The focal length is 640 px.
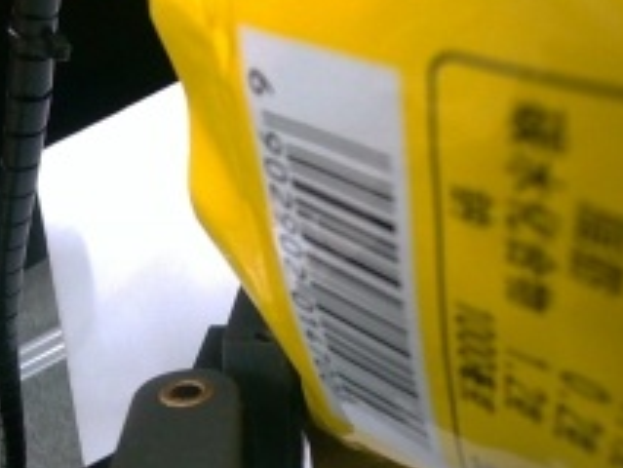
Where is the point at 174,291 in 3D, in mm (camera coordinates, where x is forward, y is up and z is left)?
(288, -26, 61)

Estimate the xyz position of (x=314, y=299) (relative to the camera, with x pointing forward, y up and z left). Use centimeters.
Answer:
(6.7, -0.7, 0.0)

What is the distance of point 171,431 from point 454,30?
5.4 centimetres

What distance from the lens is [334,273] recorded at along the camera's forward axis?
2.44 inches

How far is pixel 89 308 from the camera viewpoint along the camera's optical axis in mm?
298

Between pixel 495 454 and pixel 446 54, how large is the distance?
40 millimetres

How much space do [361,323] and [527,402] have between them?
0.058 ft

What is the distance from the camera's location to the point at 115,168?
37.9cm

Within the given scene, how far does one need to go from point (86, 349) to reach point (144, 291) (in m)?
0.04

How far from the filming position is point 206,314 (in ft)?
0.89

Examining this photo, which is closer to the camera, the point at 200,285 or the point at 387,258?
the point at 387,258

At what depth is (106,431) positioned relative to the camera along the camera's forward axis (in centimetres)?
24.4

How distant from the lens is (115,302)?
29.6 centimetres

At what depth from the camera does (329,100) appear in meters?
0.05

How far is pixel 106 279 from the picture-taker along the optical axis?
0.31 meters

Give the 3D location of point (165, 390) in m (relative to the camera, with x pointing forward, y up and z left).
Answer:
(0.081, -0.020, 0.018)

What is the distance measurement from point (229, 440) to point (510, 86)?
5.0cm

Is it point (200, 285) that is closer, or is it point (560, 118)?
point (560, 118)

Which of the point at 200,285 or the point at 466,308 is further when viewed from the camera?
the point at 200,285

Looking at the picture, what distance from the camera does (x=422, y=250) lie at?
5.3 cm
